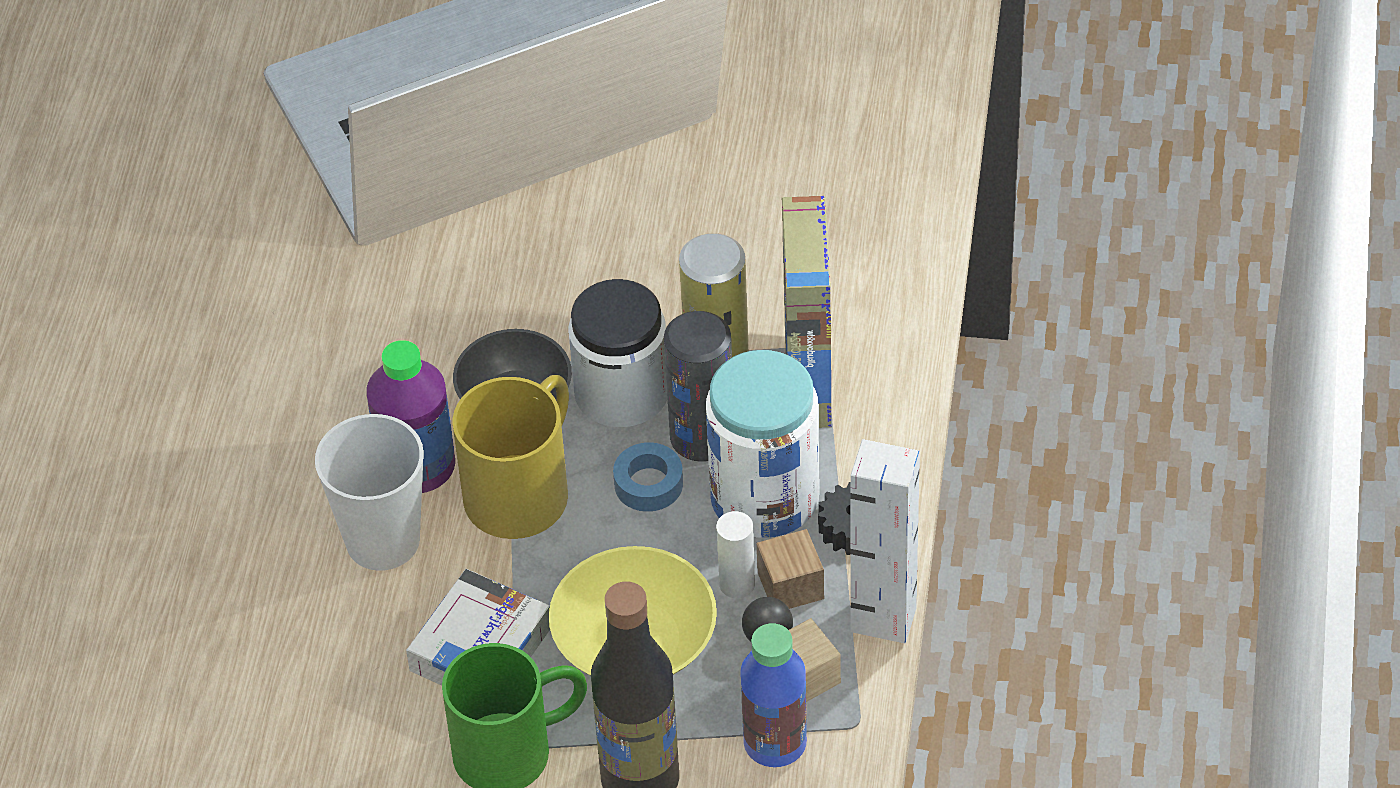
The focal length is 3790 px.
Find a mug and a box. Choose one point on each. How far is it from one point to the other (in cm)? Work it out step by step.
Mug: pixel (512, 455), depth ≈ 306.8 cm
Box: pixel (476, 624), depth ≈ 293.2 cm
Difference across the image ≈ 13.0 cm
Depth difference = 306.8 - 293.2 = 13.6 cm
Total distance = √(difference across the image² + depth difference²) = √(13.0² + 13.6²) = 18.8 cm
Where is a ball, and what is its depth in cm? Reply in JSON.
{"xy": [765, 615], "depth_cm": 291.7}
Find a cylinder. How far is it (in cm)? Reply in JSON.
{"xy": [735, 554], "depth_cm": 293.1}
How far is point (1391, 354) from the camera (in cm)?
409.6
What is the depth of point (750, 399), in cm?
292.1
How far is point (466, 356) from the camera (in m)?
3.105
